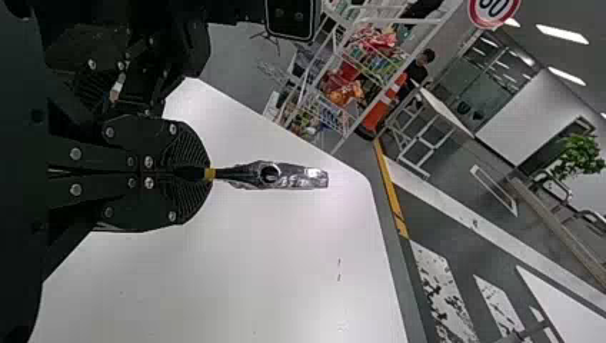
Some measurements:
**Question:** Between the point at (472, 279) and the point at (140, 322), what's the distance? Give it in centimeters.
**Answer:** It comes to 278.4cm.

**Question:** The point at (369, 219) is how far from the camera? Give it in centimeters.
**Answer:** I'd say 77.1cm.

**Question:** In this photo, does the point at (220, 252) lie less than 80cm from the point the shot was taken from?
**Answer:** Yes

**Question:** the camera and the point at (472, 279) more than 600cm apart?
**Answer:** No

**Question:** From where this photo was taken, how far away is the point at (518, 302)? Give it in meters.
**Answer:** 2.732m from the camera.

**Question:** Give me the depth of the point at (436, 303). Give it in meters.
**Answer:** Somewhere near 1.984m.

